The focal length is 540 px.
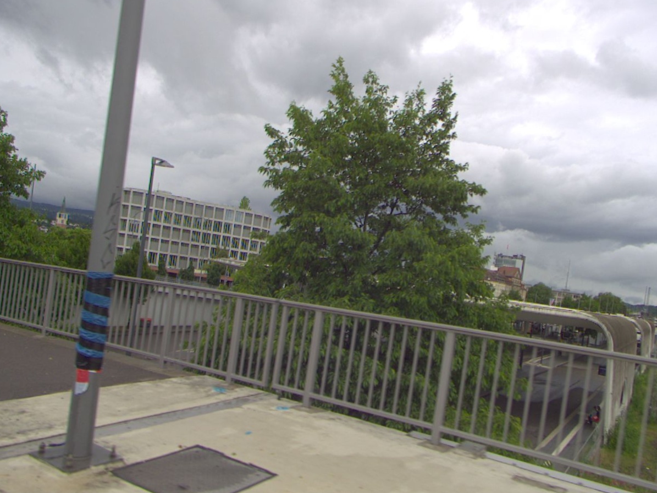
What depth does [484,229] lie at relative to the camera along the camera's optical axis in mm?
13346

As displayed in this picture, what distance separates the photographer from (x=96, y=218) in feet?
11.0

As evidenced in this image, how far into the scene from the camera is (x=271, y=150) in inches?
402

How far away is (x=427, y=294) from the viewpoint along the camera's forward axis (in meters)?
9.58

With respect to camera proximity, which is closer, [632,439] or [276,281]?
[276,281]

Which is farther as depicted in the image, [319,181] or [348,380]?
[319,181]

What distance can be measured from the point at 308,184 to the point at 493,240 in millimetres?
5455

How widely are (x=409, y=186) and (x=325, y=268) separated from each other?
2.62m

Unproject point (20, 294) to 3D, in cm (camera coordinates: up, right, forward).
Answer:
(-112, -737, 1305)

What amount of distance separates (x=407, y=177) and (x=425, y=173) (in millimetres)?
607

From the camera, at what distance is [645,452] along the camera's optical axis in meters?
33.7

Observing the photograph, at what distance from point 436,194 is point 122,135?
7.65 m

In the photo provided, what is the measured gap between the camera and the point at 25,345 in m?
7.02

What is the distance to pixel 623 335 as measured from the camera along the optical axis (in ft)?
135

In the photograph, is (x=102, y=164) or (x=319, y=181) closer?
(x=102, y=164)

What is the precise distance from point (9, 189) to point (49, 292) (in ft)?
26.9

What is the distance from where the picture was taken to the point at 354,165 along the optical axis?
10682 mm

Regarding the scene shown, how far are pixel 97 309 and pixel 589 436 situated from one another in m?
36.7

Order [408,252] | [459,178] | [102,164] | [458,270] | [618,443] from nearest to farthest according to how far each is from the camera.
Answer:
[102,164] < [458,270] < [408,252] < [459,178] < [618,443]

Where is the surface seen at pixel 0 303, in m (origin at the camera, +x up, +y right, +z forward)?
(-1.35, -8.01, 13.33)

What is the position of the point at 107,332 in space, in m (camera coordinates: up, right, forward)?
(-0.52, -1.39, 3.42)

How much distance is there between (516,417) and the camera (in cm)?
3687

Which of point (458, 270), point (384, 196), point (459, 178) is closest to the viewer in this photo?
point (458, 270)
